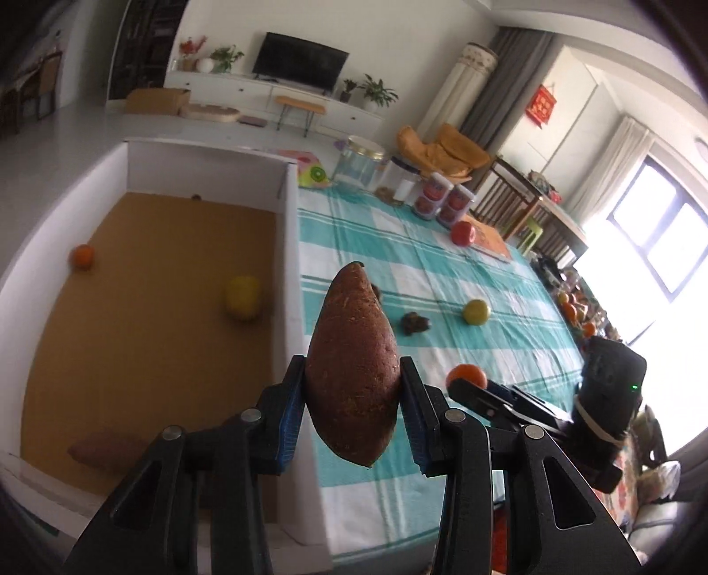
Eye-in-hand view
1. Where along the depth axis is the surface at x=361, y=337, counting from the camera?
0.103 m
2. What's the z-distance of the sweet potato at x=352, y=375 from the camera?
0.096 m
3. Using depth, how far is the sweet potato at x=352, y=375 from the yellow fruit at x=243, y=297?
0.204 m
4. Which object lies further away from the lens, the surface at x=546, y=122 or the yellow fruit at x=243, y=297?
the surface at x=546, y=122
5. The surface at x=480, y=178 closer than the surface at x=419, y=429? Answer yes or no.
no
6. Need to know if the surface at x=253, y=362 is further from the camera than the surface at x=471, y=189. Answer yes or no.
no
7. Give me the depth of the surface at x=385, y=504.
0.219 m
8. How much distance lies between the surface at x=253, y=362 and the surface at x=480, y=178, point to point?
2.716 m
